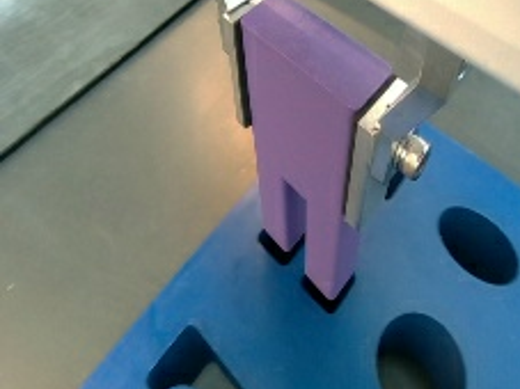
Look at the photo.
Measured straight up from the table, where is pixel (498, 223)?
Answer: Relative to the table, the height of pixel (498, 223) is 50 millimeters.
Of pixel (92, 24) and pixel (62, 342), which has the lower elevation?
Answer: The one that's lower is pixel (62, 342).
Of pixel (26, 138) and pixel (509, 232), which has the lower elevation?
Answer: The one that's lower is pixel (26, 138).
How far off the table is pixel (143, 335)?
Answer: Relative to the table, the height of pixel (143, 335) is 49 millimeters.
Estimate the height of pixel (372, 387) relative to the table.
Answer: Measured up from the table, pixel (372, 387) is at 50 millimeters.
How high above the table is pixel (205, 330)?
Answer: Relative to the table, the height of pixel (205, 330) is 49 millimeters.
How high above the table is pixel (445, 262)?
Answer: Relative to the table, the height of pixel (445, 262) is 50 millimeters.
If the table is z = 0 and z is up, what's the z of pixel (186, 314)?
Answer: Relative to the table, the height of pixel (186, 314) is 49 millimeters.
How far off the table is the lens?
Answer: The camera is 223 millimeters above the table.
